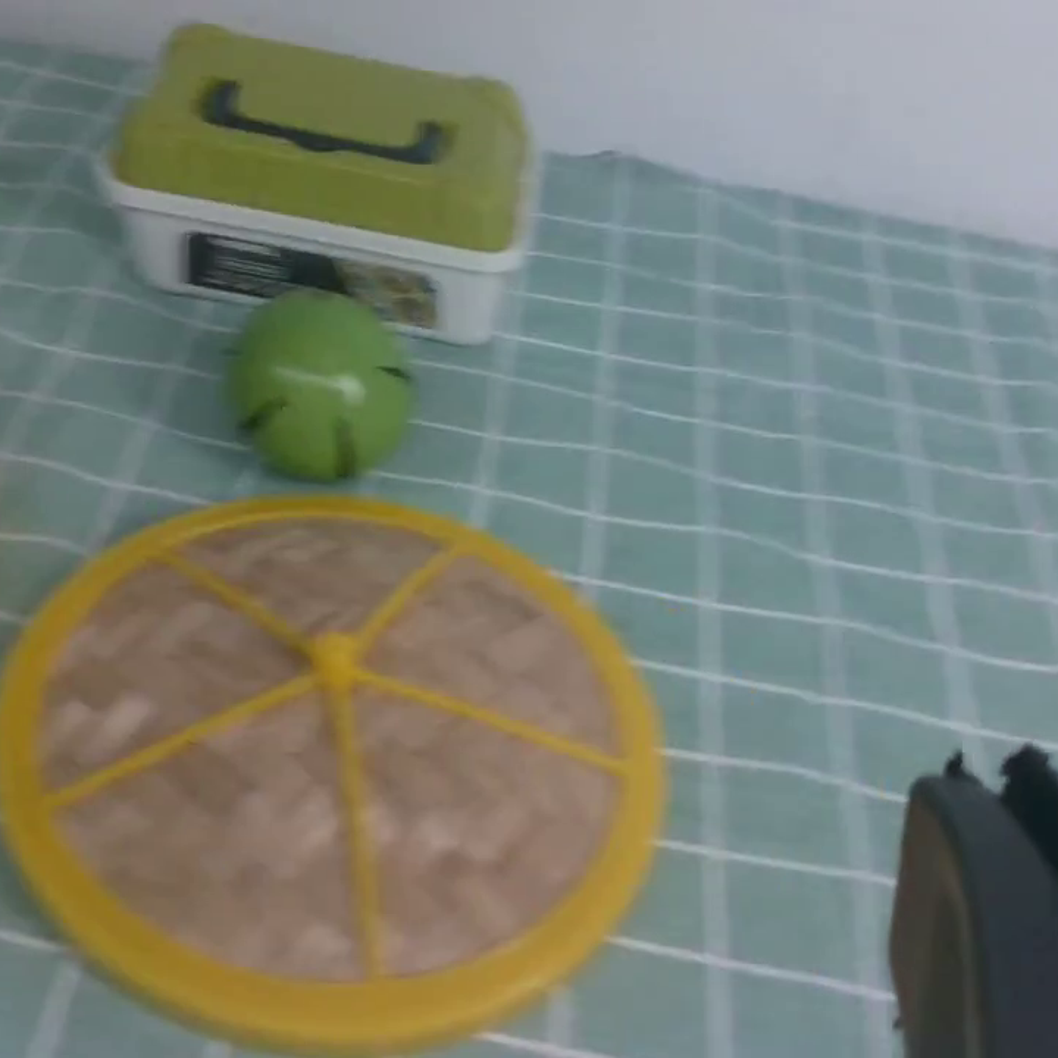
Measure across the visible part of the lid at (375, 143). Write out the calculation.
Real size: about 17.7 cm
Edges: (143, 100), (523, 171)
Size in the image = sqrt((523 - 143)^2 + (171 - 100)^2) = 387 px
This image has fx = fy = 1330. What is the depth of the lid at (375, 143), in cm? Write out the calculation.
Distance = focal length * real size / size in the image = 1330 * 17.7 / 387 = 60.8 cm
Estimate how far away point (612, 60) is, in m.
0.76
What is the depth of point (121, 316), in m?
0.64
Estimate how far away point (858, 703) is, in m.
0.51
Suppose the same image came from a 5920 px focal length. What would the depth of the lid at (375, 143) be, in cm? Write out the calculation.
Distance = focal length * real size / size in the image = 5920 * 17.7 / 387 = 270.8 cm
